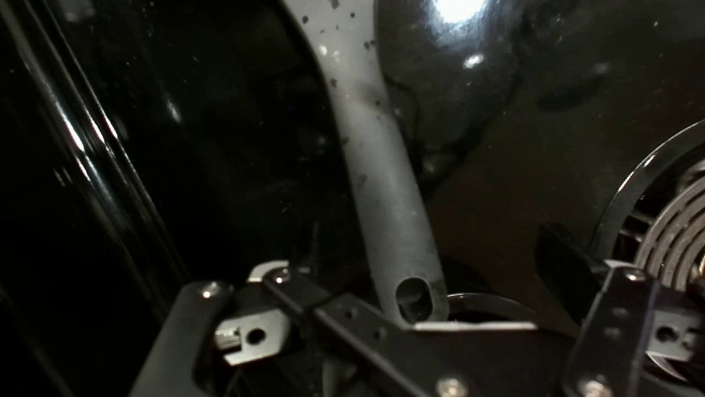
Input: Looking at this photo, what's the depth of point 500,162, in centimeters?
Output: Around 27.8 centimeters.
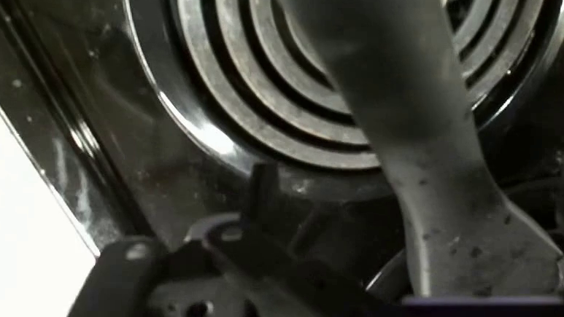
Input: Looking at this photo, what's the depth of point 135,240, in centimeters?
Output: Around 11.3 centimeters.
